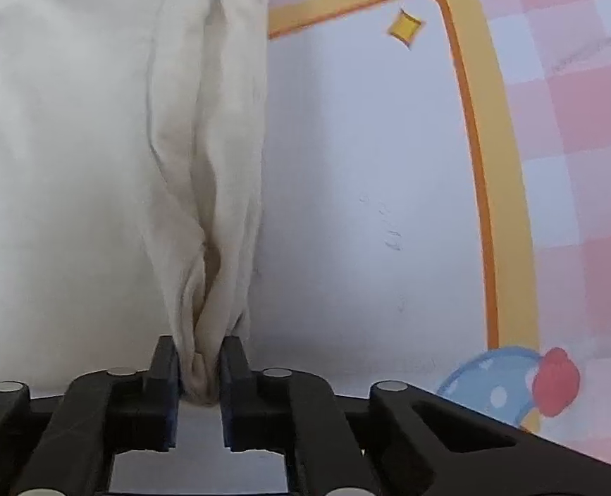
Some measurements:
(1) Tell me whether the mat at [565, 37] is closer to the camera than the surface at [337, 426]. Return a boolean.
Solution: false
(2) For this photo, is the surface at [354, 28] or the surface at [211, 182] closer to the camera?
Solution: the surface at [211, 182]
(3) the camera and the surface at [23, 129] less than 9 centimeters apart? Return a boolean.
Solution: false
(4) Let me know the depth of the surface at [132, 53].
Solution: about 19.2 centimeters
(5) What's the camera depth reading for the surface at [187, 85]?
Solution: about 18.0 centimeters
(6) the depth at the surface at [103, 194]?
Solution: about 17.4 centimeters
